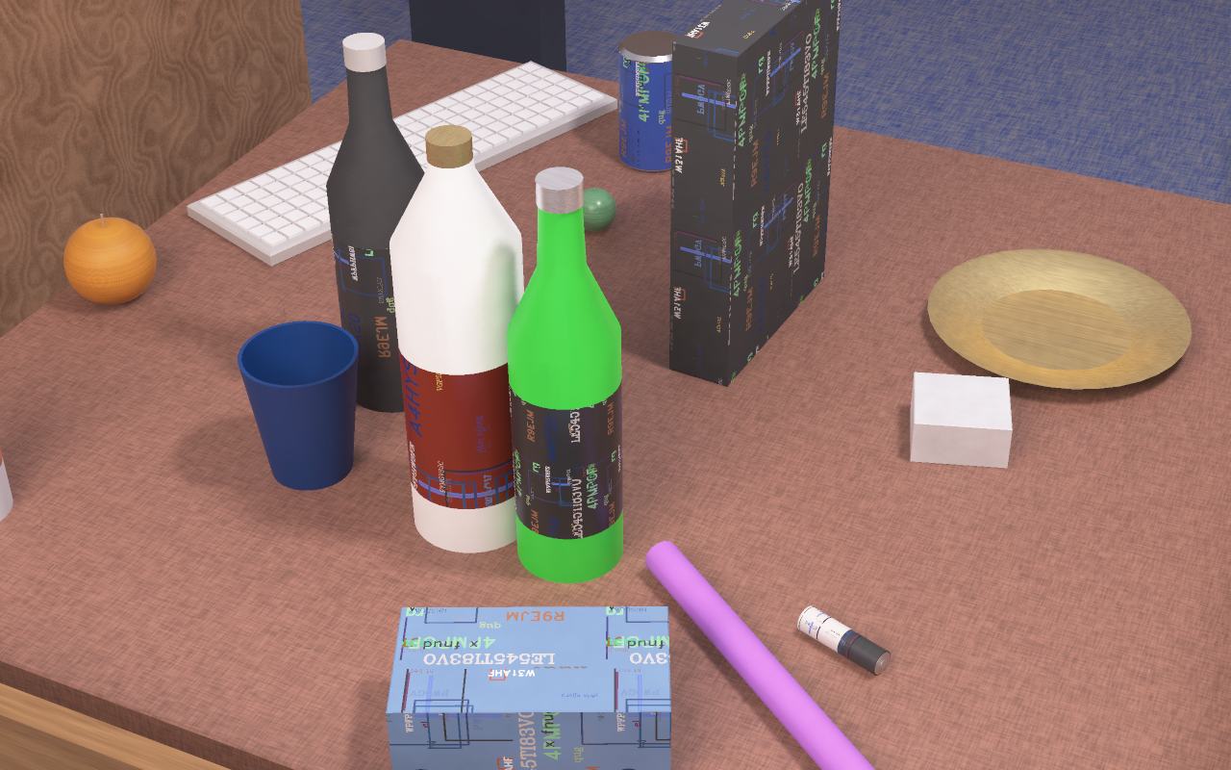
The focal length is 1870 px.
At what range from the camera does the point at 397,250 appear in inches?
48.15

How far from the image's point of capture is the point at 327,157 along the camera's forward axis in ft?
5.901

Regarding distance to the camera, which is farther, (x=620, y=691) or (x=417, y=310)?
(x=417, y=310)

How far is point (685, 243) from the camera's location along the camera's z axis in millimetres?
1451

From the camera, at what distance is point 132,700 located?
1.220 m

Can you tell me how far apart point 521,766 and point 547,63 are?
2466 mm

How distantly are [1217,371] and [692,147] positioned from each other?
47.7 centimetres

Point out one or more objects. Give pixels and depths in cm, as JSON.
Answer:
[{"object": "keyboard", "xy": [489, 108], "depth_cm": 188.1}, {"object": "plate", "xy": [1059, 319], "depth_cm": 157.6}]

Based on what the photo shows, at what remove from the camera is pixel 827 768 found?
1144 mm

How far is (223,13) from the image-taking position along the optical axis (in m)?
1.982

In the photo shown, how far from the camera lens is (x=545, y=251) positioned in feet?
3.892

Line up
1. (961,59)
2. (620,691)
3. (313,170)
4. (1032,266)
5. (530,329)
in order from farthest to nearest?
(961,59) → (313,170) → (1032,266) → (530,329) → (620,691)

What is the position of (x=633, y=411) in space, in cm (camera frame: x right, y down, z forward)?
(1.4, 2.1, 147.9)

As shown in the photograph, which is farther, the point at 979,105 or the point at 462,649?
the point at 979,105

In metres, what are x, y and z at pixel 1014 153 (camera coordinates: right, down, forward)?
(0.747, -0.434, 3.500)

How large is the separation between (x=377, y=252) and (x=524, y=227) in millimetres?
339

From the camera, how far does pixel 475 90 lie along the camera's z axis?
1.914 metres

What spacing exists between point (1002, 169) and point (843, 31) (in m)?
2.226
